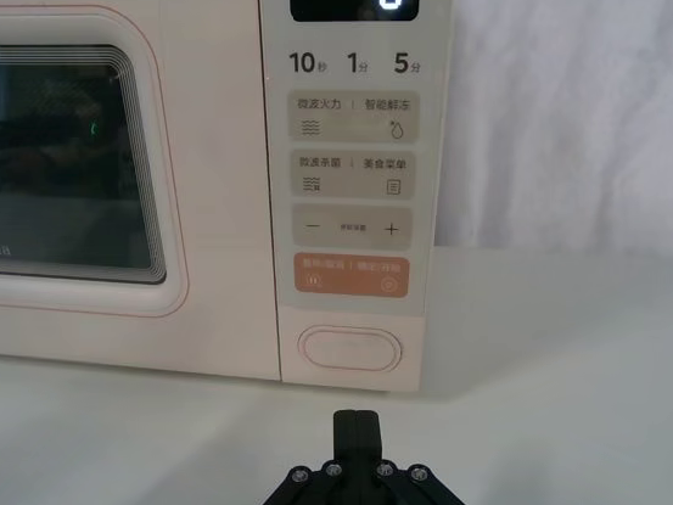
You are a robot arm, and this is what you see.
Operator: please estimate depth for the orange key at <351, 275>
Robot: Close to 244 millimeters.
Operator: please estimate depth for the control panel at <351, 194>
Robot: Close to 227 millimeters.
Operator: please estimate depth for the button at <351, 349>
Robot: Close to 264 millimeters.
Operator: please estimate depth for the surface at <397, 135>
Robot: Close to 213 millimeters.
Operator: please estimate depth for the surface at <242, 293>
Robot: Close to 258 millimeters.
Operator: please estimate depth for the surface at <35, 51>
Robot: Close to 222 millimeters.
